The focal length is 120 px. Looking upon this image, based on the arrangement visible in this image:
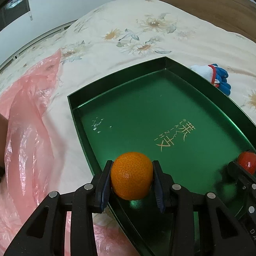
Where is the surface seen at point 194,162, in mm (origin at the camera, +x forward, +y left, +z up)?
(130, -83, -42)

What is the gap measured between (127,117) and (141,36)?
37.8 cm

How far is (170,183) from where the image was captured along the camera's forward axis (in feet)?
0.25

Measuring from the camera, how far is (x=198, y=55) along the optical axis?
10.45 inches

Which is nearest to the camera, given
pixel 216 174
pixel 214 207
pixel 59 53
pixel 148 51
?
pixel 214 207

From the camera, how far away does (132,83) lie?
0.746ft

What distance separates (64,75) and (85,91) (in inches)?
5.50

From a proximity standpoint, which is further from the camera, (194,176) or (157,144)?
(157,144)

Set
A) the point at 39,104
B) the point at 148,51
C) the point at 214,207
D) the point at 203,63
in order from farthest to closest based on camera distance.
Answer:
the point at 148,51 → the point at 203,63 → the point at 39,104 → the point at 214,207

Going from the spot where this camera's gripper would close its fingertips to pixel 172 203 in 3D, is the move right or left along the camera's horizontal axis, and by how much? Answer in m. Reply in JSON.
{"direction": "right", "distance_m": 0.023}

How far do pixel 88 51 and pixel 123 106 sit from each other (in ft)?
1.01

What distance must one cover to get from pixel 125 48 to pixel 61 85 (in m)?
0.22

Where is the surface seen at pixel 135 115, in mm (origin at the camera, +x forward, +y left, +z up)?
(181, -12, 18)

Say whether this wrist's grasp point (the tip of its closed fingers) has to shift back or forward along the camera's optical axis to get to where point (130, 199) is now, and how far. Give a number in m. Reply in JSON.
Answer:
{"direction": "back", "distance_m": 0.042}

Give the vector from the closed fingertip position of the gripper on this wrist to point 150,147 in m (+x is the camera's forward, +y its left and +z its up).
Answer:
(0.021, -0.025, 0.016)

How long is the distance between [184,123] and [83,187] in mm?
152

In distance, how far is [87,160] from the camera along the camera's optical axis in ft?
0.39

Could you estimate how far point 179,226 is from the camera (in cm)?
3.9

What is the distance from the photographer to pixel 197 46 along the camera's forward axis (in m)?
0.28

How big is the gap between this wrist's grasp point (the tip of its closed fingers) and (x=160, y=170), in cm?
4.3

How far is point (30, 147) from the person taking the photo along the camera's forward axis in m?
0.12

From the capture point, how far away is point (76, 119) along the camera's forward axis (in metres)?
0.17

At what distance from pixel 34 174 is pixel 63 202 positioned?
3.95 inches

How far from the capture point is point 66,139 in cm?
16.8

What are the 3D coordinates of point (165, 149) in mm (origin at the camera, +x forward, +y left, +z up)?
(145, -47, -27)

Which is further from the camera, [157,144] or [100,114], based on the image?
[100,114]
